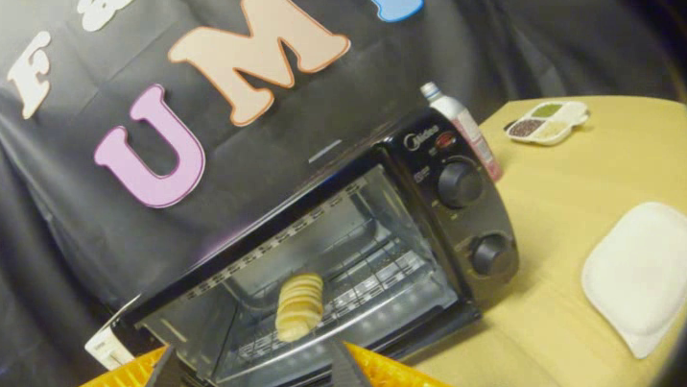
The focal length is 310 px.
Question: i need the depth for the spot at pixel (434, 31)
Reply in plain English.
Answer: 678 millimetres or so.

Question: i need the depth for the spot at pixel (173, 12)
Reply in plain English.
Answer: 609 millimetres or so.

Question: i need the depth for the spot at pixel (134, 82)
Reply in plain English.
Answer: 635 millimetres or so.

Question: i need the depth for the spot at pixel (18, 128)
Reply in plain English.
Answer: 605 millimetres or so.

Question: i need the depth for the spot at pixel (142, 363)
Reply in plain English.
Answer: 94 millimetres or so.

Question: i need the depth for the spot at pixel (409, 262)
Reply in plain English.
Answer: 340 millimetres or so.

